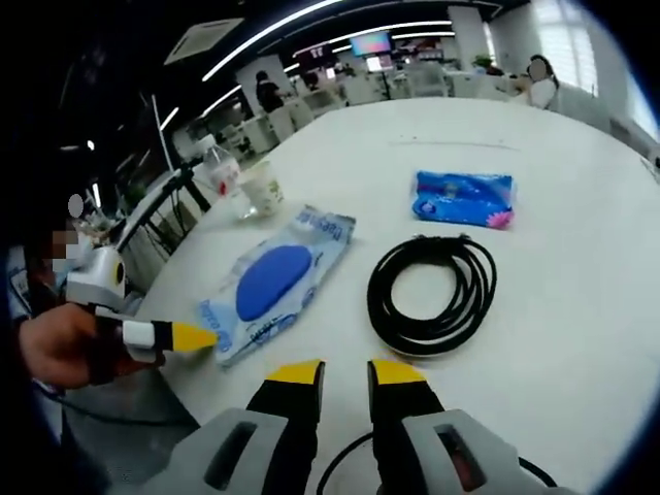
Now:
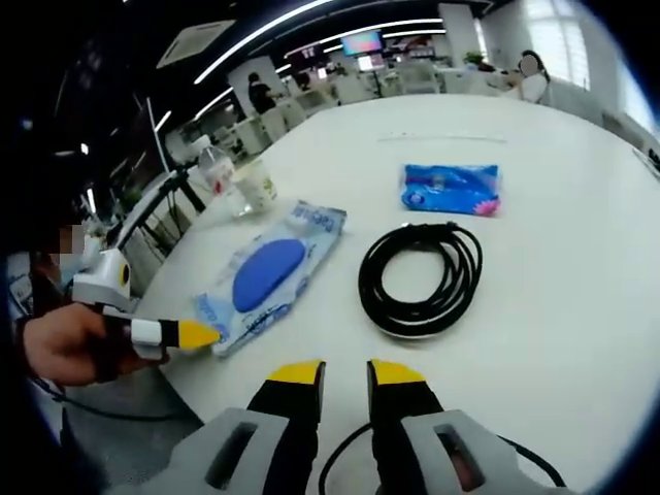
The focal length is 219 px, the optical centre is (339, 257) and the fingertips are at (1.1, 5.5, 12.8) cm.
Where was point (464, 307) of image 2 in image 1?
[475, 327]
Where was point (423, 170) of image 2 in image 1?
[435, 178]
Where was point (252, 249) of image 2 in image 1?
[256, 254]
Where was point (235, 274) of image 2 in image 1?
[239, 281]
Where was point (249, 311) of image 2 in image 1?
[252, 320]
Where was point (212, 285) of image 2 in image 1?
[215, 291]
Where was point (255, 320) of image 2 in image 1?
[259, 329]
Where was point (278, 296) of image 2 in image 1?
[284, 305]
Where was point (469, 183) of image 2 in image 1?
[482, 193]
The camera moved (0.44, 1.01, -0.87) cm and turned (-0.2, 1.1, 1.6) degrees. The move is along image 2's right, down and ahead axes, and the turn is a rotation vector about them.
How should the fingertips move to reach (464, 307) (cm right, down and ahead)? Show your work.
Match in image 1: (475, 327)
Lens distortion: too large to triangulate
Estimated depth ≈ 14.5 cm
Right of the camera ≈ 9.6 cm
Down from the camera ≈ 3.9 cm
Offset = (right, down, depth) − fingertips = (9.6, 3.9, 14.5) − (1.1, 5.5, 12.8) = (8.5, -1.6, 1.7) cm
Between the fingers? no
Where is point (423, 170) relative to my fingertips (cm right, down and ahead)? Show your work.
Match in image 1: (435, 178)
Lens distortion: too large to triangulate
Estimated depth ≈ 25.6 cm
Right of the camera ≈ 11.0 cm
Down from the camera ≈ -11.3 cm
Offset = (right, down, depth) − fingertips = (11.0, -11.3, 25.6) − (1.1, 5.5, 12.8) = (9.9, -16.8, 12.8) cm
Between the fingers? no
